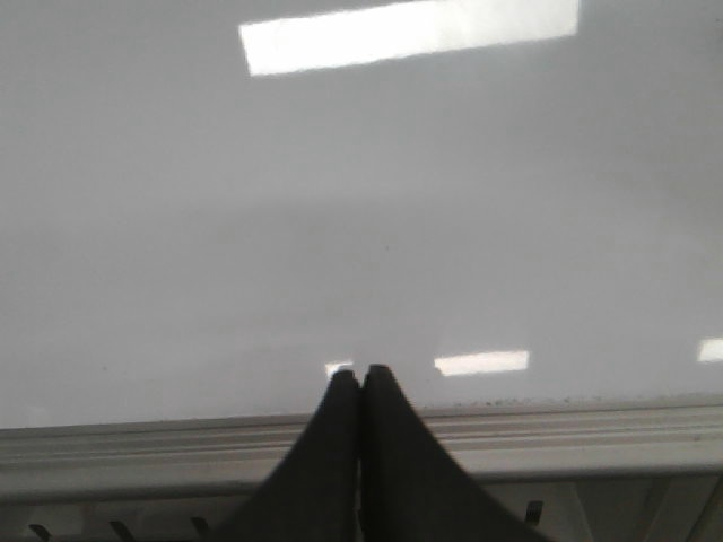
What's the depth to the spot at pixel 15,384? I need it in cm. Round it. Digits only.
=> 23
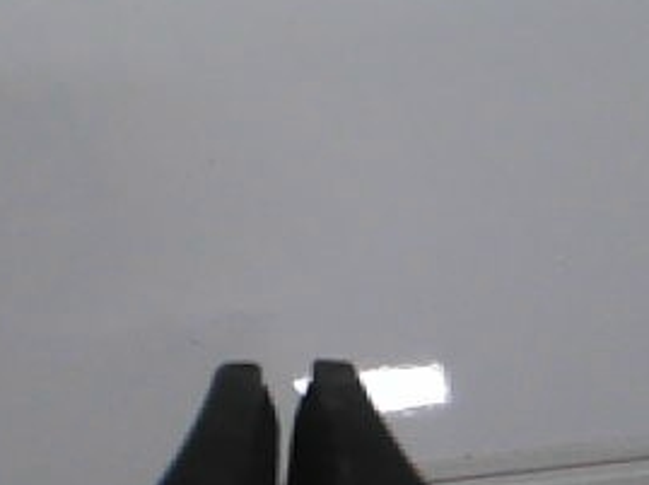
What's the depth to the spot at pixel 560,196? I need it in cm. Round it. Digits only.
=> 17
